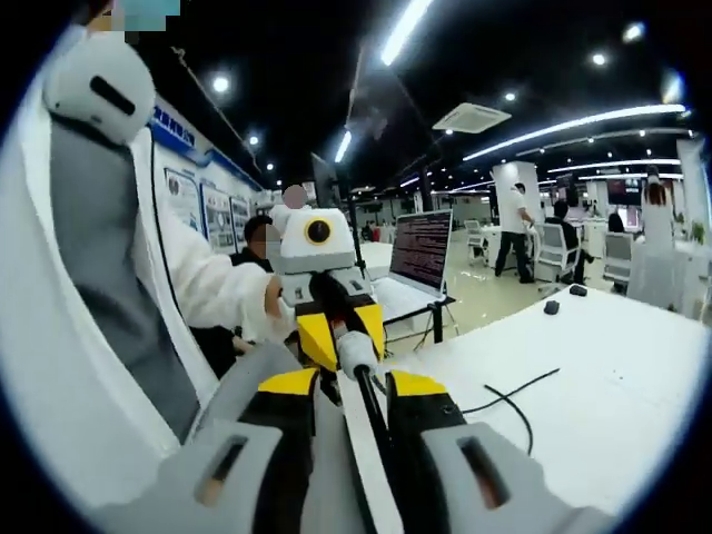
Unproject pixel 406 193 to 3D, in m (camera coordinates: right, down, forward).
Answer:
(1.027, -1.538, 4.510)

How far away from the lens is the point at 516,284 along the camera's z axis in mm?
2915

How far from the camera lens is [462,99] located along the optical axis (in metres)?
2.050

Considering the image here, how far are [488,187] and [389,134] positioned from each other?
5.725m

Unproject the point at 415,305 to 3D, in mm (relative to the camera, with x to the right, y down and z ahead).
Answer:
(162, 100, 620)

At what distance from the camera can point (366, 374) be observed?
116 mm

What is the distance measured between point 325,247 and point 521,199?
3.603 meters

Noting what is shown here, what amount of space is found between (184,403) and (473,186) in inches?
242.04

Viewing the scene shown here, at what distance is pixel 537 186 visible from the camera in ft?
14.344

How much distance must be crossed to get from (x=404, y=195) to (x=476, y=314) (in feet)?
9.407

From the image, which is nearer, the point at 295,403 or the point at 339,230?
the point at 295,403

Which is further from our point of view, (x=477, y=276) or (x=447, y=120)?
(x=477, y=276)

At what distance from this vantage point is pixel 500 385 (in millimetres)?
411

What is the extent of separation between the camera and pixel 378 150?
72.0cm

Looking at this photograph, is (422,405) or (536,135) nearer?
(422,405)

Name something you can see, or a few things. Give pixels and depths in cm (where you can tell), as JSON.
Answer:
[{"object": "cable", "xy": [372, 409]}, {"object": "gland", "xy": [356, 354], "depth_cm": 12.2}]

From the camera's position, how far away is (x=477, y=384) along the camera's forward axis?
440 millimetres

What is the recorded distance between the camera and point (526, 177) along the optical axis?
173.54 inches
